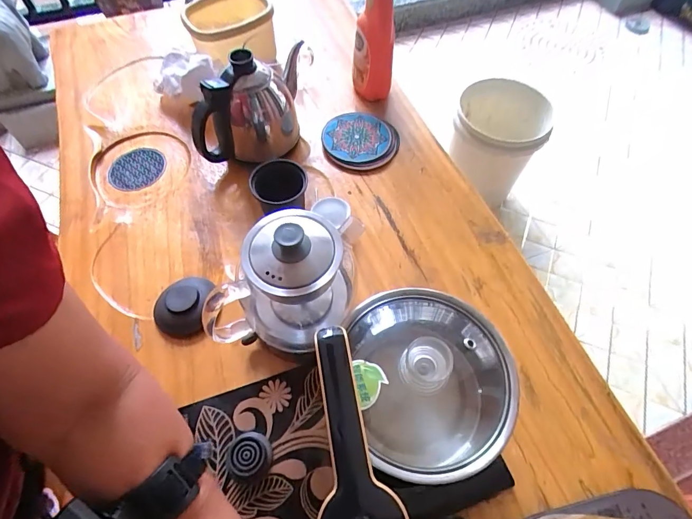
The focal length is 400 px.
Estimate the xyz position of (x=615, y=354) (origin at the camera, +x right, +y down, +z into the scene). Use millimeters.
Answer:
(764, 271, 1123)

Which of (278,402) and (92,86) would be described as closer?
(278,402)

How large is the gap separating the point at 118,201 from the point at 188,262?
17.8 centimetres

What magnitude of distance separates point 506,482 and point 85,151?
0.76 meters

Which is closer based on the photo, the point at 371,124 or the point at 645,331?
the point at 371,124

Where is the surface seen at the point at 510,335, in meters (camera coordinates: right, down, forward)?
(0.202, 0.093, 0.485)

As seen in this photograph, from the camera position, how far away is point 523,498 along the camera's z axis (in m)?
0.40

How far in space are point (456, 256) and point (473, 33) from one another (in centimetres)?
182.4

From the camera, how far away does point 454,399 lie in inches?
15.63

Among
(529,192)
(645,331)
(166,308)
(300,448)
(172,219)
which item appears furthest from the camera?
(529,192)

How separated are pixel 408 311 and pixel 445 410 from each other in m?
0.11

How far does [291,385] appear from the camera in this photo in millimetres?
443

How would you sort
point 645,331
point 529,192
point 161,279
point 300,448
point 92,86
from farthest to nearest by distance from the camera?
1. point 529,192
2. point 645,331
3. point 92,86
4. point 161,279
5. point 300,448

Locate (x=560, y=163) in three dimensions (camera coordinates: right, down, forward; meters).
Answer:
(0.691, -0.309, 1.277)

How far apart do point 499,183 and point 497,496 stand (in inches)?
44.38

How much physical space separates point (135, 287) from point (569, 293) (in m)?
1.25

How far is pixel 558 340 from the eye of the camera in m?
0.49

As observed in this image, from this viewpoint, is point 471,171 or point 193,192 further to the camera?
point 471,171

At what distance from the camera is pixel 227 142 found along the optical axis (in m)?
0.60

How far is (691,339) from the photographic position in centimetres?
115.5

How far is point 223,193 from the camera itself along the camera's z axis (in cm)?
60.1

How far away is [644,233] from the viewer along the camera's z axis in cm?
133.2

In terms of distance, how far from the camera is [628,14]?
2.01 meters
